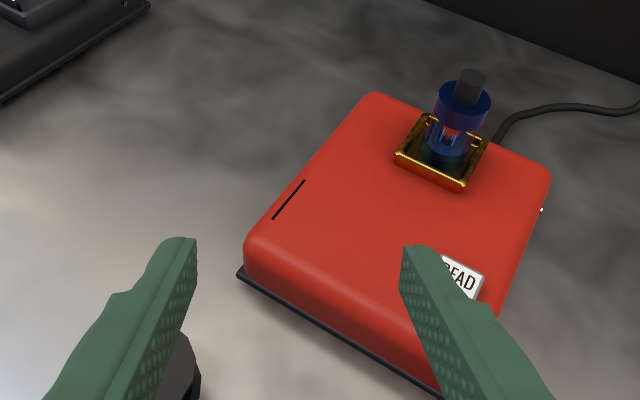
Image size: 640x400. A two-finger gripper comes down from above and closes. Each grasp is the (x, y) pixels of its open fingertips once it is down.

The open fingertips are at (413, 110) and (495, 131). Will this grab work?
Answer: Yes

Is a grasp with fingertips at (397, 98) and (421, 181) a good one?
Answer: No

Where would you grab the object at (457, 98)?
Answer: [[407, 110], [498, 144]]

